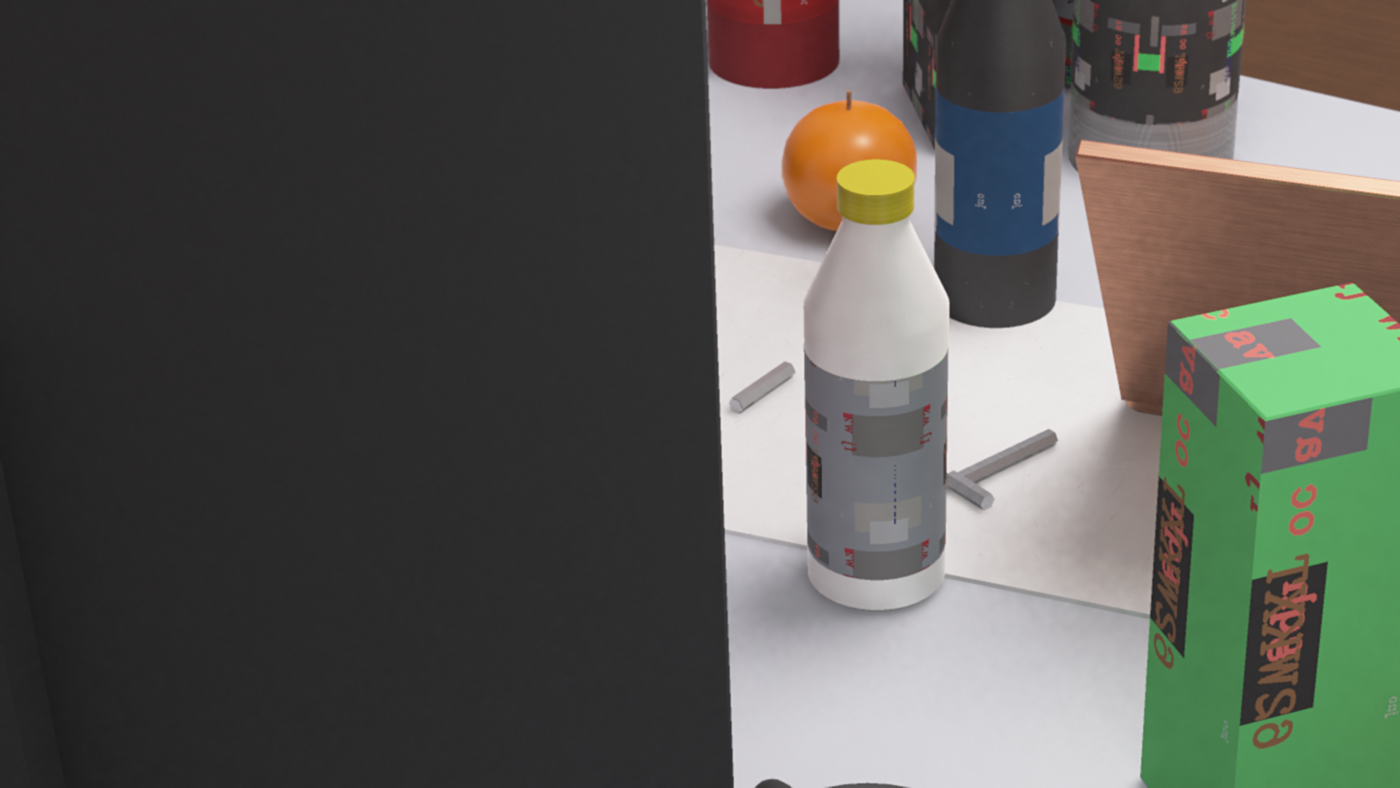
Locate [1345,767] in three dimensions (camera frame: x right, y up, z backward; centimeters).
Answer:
(22.9, -13.3, -99.3)

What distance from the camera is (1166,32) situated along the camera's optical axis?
1.42 metres

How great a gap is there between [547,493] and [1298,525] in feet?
0.85

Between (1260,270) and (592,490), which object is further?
(1260,270)

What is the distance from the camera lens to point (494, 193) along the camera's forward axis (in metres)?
0.79

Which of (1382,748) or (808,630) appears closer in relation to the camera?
(1382,748)

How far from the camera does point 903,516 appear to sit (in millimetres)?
1132

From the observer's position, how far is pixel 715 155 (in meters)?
1.52

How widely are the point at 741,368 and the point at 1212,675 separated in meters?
0.40

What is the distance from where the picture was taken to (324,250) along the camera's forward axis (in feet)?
2.65

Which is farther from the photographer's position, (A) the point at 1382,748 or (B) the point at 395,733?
(A) the point at 1382,748

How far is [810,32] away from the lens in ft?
5.17

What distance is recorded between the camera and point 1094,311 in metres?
1.36

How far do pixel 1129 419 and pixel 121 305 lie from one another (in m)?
0.58

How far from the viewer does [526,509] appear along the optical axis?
0.85 metres

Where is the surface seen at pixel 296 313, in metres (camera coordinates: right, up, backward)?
(-0.119, 0.024, -0.822)

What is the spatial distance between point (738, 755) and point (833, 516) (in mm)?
114
